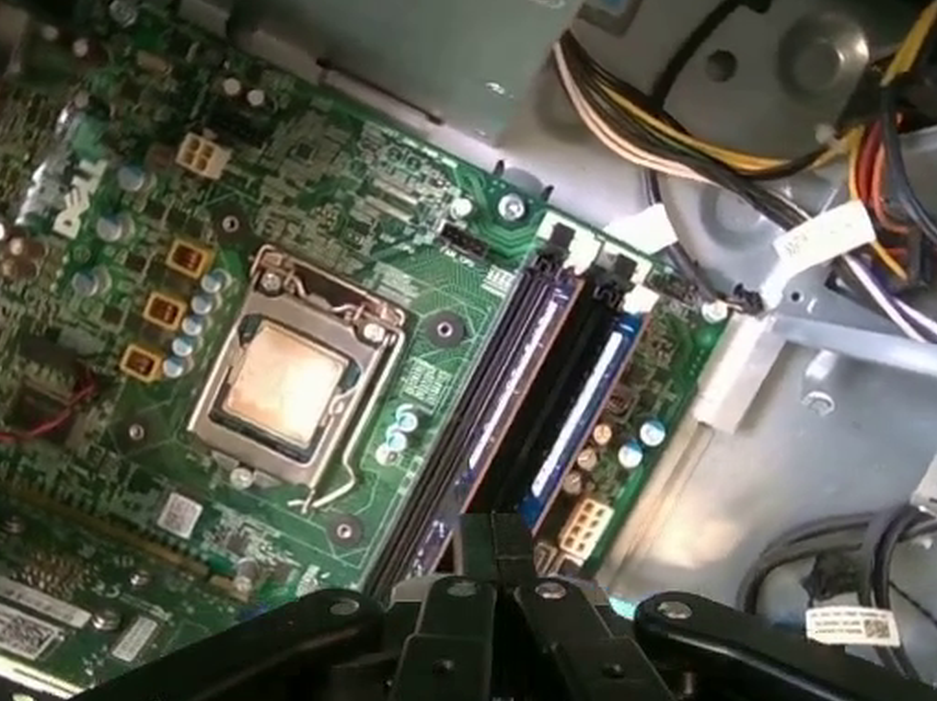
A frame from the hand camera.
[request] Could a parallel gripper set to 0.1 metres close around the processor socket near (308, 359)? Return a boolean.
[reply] true
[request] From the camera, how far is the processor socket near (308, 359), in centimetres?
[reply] 22.8 centimetres
